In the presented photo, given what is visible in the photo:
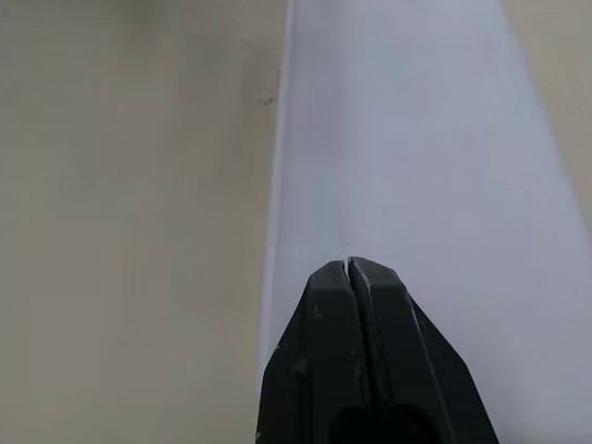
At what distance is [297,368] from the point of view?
0.064 m

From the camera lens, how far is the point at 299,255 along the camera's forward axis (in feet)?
0.343

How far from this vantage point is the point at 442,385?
60 millimetres

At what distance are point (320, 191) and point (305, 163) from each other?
1.1 cm

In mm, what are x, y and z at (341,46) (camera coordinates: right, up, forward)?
(16, 62, 152)

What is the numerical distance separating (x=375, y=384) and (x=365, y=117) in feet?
0.297

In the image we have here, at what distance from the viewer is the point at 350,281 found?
0.268 feet

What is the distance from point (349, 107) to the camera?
0.439ft

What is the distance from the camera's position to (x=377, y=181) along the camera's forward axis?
11.8 cm

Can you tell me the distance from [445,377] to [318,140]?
3.17 inches

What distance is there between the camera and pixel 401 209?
0.376ft

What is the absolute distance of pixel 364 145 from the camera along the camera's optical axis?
125 millimetres

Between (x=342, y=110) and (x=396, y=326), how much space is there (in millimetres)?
83

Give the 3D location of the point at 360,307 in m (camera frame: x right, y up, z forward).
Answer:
(0.011, -0.014, 0.073)

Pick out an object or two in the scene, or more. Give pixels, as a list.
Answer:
- white lid (434, 175)
